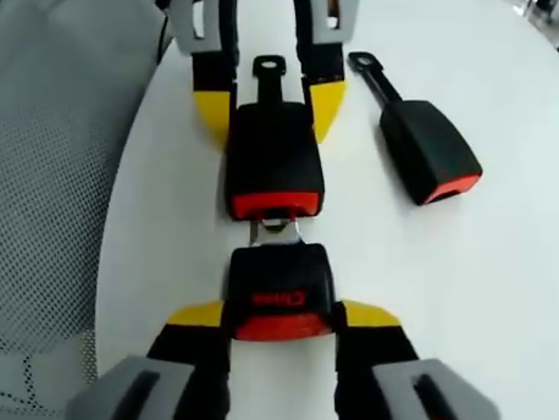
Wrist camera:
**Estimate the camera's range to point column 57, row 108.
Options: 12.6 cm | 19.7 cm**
12.6 cm

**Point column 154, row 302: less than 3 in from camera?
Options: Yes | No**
No

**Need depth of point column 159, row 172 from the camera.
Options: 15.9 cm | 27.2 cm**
15.9 cm

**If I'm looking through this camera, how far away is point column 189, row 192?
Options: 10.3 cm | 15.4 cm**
15.4 cm

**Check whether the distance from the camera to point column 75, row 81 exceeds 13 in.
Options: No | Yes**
No

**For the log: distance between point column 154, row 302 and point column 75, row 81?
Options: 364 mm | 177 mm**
177 mm

